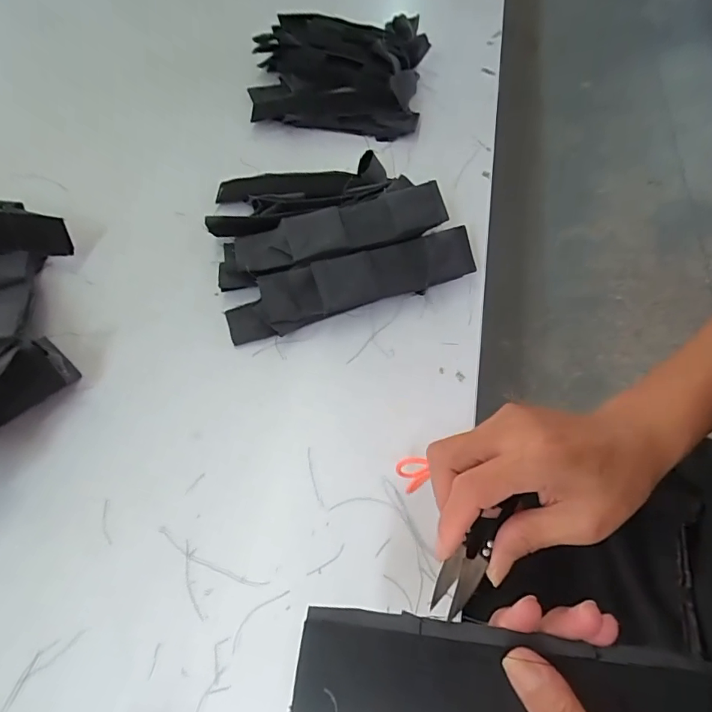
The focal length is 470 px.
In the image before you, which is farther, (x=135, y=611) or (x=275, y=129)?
(x=275, y=129)

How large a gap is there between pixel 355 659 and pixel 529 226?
1.361m

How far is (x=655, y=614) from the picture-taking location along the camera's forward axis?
0.288 meters

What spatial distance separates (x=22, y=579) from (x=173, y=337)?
0.223 m

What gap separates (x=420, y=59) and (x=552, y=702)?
718 millimetres

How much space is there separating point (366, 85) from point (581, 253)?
1096 mm

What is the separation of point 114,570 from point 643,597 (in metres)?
0.360

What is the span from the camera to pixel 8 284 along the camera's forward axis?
0.436m

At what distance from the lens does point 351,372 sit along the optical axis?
0.417 metres

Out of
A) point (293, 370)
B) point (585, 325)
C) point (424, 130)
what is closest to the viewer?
point (293, 370)

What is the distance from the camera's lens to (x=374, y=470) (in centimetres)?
37.1

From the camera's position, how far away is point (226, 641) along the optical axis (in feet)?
1.022

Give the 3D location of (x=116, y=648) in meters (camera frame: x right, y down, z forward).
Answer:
(-0.161, 0.197, 0.314)

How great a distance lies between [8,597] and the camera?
1.085 feet

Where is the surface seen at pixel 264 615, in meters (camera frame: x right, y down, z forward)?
(-0.063, 0.179, 0.321)

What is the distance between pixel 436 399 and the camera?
1.325ft

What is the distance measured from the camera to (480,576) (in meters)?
0.229

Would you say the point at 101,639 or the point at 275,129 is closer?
the point at 101,639

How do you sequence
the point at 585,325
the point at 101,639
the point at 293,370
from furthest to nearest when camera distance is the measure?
the point at 585,325
the point at 293,370
the point at 101,639

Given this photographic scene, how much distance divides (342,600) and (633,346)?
1274mm

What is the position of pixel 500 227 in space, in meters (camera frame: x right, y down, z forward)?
(0.406, -0.361, 1.309)

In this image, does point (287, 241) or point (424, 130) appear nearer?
point (287, 241)

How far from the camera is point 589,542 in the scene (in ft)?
0.722
